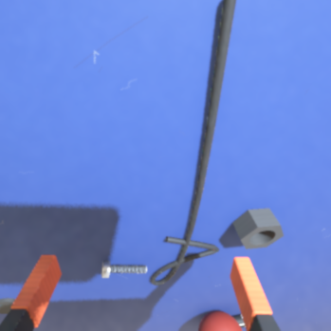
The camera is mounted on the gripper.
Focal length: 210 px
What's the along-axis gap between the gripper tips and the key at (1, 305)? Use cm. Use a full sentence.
Counting only the direction the gripper points, the key at (1, 305) is ahead of the jaw tips by 2.4 centimetres.
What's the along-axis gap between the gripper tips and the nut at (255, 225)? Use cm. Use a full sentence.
Counting only the direction the gripper points, the nut at (255, 225) is ahead of the jaw tips by 2.0 centimetres.
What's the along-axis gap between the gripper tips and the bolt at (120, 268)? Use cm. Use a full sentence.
Counting only the direction the gripper points, the bolt at (120, 268) is ahead of the jaw tips by 2.3 centimetres.
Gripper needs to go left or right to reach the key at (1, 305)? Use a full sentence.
The side of the gripper that the key at (1, 305) is on is the left.
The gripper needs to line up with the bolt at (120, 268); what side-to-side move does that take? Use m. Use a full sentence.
The left-right offset of the bolt at (120, 268) with respect to the end effector is 0.020 metres left.
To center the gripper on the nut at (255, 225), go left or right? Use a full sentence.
With respect to the fingers, the nut at (255, 225) is located on the right.
